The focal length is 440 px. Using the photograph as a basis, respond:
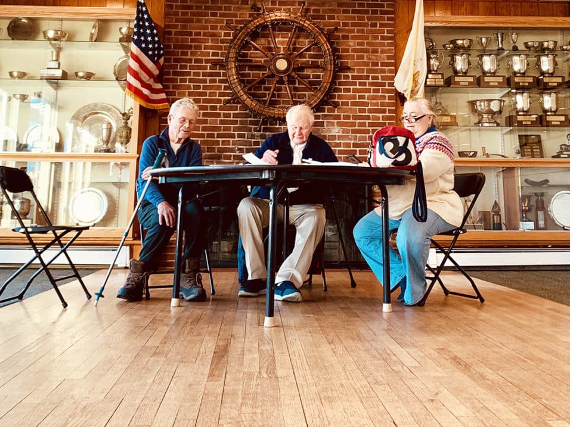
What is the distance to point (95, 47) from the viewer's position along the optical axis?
4.36 meters

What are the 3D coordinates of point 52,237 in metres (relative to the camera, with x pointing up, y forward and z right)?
(-0.22, 3.91, -2.05)

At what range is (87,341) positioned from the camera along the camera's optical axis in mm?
1459

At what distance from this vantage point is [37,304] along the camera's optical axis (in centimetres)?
212

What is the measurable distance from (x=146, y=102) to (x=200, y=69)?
24.3 inches

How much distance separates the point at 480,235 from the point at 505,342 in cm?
290

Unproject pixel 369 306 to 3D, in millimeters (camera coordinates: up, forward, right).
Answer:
(-455, 2181, 415)

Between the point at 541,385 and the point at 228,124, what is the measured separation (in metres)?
3.55

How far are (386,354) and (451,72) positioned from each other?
12.8ft

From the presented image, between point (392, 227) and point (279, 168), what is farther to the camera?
point (392, 227)

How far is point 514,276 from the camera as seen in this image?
3.65 meters

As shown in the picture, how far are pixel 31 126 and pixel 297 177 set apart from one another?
3567mm

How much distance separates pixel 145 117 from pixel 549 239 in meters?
3.96

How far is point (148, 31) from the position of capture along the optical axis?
13.0 feet

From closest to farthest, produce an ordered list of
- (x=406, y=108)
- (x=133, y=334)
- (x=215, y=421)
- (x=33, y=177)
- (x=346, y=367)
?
1. (x=215, y=421)
2. (x=346, y=367)
3. (x=133, y=334)
4. (x=406, y=108)
5. (x=33, y=177)

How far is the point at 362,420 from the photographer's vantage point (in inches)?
34.2

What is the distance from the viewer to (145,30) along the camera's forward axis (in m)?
3.96

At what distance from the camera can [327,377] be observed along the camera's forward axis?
1.12m

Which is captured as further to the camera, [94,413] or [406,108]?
[406,108]

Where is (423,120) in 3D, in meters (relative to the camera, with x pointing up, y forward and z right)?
(0.49, 2.32, 0.72)

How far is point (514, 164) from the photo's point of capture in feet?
14.2

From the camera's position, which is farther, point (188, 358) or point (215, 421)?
point (188, 358)

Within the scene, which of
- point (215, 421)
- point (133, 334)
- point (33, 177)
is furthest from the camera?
point (33, 177)
